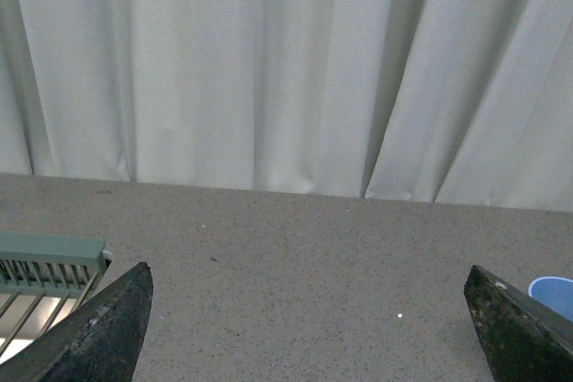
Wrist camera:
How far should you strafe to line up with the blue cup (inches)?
right 10.3 in

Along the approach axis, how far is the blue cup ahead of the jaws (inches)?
7.5 in

